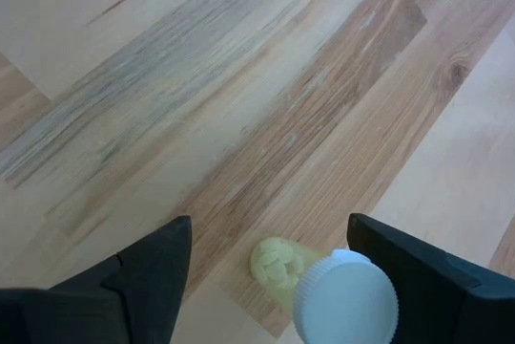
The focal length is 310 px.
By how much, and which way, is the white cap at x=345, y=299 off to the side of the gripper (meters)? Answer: 0.014 m right
